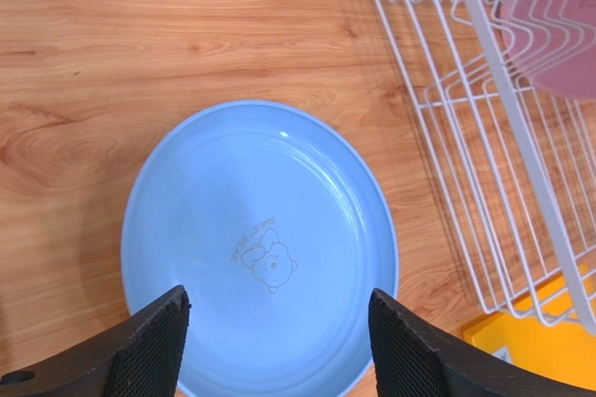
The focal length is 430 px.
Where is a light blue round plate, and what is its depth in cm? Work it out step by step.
Location: (257, 225)
Edges: (177, 125), (346, 392)
Size in pixels = sqrt((346 - 177)^2 + (392 - 125)^2) = 316 px
True size ≈ 20.0 cm
Depth = focal length * true size / size in pixels = 430 * 20.0 / 316 = 27.2 cm
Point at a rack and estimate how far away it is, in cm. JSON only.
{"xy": [547, 193], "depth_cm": 29.4}
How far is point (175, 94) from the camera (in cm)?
29.3
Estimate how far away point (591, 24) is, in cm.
42.9
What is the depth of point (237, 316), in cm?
28.1
